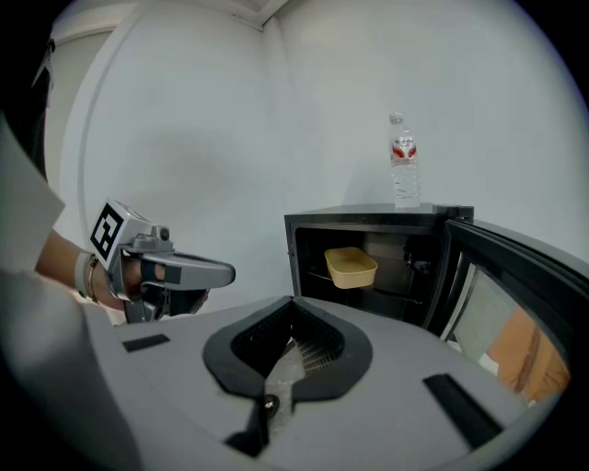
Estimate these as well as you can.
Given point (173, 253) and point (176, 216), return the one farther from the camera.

Point (176, 216)

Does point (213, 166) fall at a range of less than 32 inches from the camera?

Yep

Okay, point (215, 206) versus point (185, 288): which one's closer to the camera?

Point (185, 288)

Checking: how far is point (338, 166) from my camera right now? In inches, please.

23.2 inches

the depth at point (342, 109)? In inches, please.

19.1 inches

